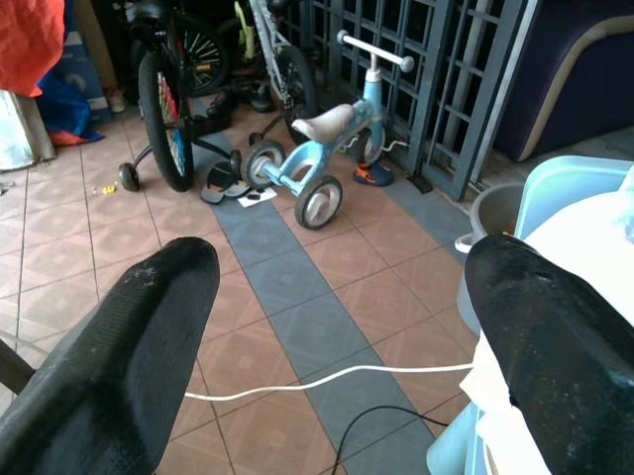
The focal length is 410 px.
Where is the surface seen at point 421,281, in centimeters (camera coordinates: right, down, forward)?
(27.8, 12.4, 113.5)

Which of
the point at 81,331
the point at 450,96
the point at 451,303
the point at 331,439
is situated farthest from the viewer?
the point at 450,96

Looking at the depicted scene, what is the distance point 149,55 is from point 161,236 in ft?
1.783

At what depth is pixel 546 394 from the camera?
0.071 metres

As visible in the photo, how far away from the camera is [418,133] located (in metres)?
1.383

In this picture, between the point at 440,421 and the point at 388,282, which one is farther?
the point at 388,282

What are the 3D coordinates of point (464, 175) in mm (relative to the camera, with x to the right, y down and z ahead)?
(457, -200, 1304)

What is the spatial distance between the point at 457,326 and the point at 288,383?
44.8 cm

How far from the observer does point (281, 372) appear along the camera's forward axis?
3.094ft

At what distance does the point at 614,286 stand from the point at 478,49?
1102 millimetres

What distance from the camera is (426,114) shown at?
133.1 cm

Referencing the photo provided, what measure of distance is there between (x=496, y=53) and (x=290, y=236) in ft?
2.563

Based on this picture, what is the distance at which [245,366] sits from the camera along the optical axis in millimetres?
953

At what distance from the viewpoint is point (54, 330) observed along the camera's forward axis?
3.340 feet

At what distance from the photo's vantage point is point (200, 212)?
1344mm

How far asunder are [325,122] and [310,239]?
1.218ft

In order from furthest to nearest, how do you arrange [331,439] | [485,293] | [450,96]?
[450,96] > [331,439] > [485,293]

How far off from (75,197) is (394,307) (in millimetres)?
1153

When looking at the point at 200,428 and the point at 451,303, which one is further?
the point at 451,303

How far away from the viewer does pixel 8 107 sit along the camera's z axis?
1.441 metres

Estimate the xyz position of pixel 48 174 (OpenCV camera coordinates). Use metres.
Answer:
(-1.029, -0.236, 1.501)

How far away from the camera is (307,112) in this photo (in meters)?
1.436

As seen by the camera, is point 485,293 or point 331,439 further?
point 331,439
